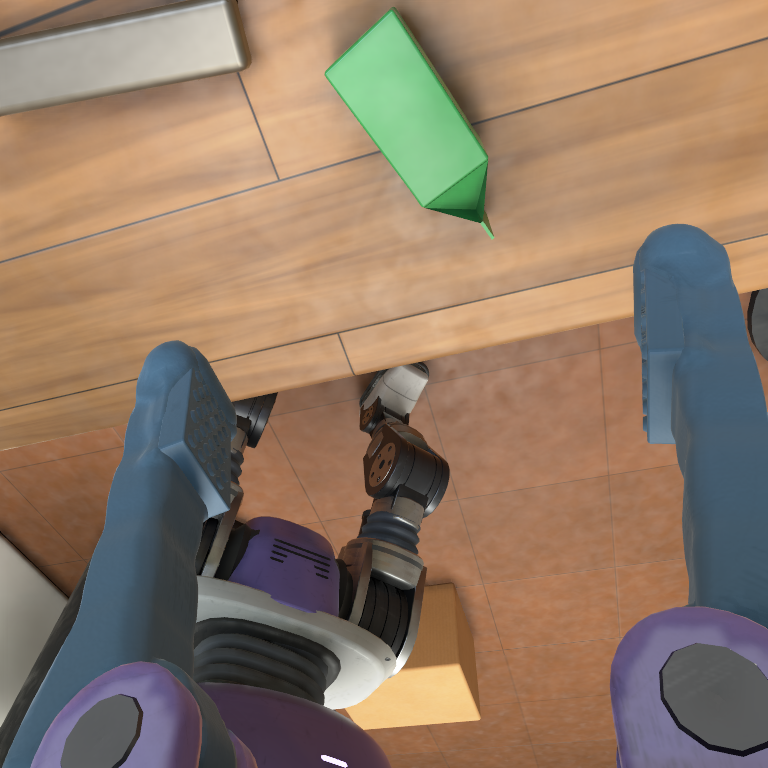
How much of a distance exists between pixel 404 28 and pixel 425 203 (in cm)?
9.4

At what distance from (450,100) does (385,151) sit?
0.046 metres

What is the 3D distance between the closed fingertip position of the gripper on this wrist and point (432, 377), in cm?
121.3

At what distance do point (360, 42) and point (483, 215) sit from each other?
13.1 centimetres

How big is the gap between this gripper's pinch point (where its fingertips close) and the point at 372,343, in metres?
0.336

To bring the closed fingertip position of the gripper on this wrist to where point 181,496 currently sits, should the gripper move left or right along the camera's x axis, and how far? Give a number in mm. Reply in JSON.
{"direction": "left", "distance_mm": 46}

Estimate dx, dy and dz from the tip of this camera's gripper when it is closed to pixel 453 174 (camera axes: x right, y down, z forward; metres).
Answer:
(0.036, -0.117, 0.203)

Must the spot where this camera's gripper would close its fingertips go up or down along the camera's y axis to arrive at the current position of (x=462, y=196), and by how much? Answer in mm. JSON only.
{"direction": "up", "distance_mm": 108}

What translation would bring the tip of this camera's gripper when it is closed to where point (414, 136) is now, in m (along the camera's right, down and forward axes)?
(0.011, -0.135, 0.191)

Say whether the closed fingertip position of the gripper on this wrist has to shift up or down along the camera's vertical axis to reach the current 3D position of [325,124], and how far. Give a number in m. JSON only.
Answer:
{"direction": "up", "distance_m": 0.162}

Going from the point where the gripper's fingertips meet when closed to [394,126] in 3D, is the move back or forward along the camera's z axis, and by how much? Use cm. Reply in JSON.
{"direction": "forward", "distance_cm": 18.8}

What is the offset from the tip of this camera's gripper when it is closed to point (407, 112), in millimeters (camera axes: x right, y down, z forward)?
(7, -145, 184)

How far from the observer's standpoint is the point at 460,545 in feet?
5.618

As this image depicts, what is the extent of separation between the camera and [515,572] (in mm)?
1781

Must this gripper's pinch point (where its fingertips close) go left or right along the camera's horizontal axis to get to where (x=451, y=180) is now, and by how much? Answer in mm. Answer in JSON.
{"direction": "right", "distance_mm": 35}

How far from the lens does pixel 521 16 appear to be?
33.1cm

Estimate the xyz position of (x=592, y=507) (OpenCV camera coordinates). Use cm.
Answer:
(60.0, 35.5, 158.9)

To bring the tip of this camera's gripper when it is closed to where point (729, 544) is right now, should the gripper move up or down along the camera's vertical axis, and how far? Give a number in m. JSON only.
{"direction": "down", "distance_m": 0.030}

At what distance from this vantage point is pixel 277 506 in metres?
1.641

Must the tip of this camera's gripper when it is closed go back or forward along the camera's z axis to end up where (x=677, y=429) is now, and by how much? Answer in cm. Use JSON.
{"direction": "back", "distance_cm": 4.5}
